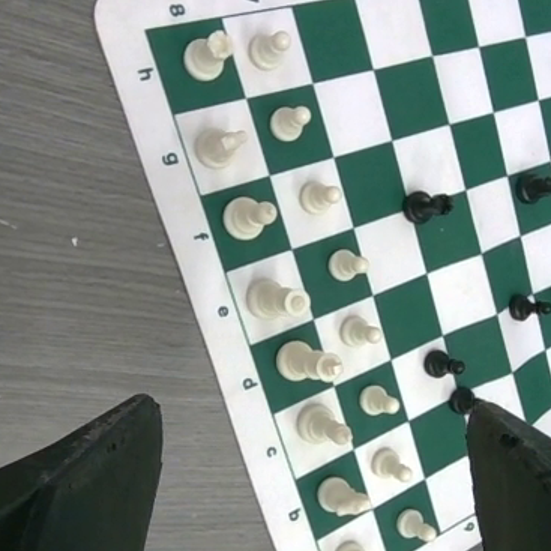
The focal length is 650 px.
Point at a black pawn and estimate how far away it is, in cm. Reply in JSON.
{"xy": [427, 206], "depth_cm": 34.0}
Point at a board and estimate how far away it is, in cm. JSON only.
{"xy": [461, 75], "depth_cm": 36.1}
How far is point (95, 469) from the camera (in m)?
0.105
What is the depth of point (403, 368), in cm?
35.9
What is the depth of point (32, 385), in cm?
27.3
